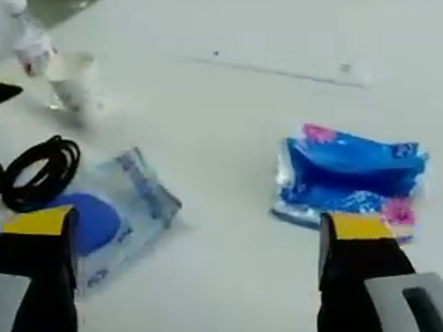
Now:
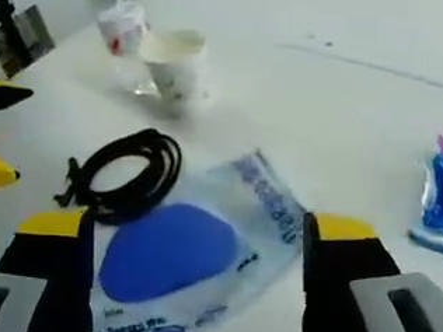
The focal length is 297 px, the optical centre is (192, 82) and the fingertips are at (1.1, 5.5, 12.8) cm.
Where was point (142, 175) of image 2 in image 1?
[43, 172]
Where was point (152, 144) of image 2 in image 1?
[57, 148]
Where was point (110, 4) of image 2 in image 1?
[21, 33]
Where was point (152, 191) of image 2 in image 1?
[55, 184]
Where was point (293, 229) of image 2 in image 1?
[157, 206]
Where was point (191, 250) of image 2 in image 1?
[83, 227]
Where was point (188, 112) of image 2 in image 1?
[87, 121]
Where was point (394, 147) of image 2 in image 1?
[265, 138]
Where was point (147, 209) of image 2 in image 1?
[51, 198]
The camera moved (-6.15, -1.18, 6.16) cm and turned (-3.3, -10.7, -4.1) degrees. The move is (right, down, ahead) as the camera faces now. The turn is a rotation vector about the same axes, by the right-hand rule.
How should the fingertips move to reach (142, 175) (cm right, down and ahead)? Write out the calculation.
Match in image 1: (43, 172)
Lens distortion: too large to triangulate
Depth ~ 25.1 cm
Right of the camera ~ -4.4 cm
Down from the camera ~ 8.3 cm
From the fingertips = (right, down, depth) - fingertips = (-4.4, 8.3, 25.1) - (1.1, 5.5, 12.8) = (-5.5, 2.8, 12.3) cm
Would closing now pinch that exact spot? no
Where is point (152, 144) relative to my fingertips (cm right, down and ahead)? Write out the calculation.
Match in image 1: (57, 148)
Lens distortion: too large to triangulate
Depth ~ 29.1 cm
Right of the camera ~ -4.0 cm
Down from the camera ~ 6.3 cm
From the fingertips = (right, down, depth) - fingertips = (-4.0, 6.3, 29.1) - (1.1, 5.5, 12.8) = (-5.1, 0.8, 16.3) cm
Would closing now pinch that exact spot? no
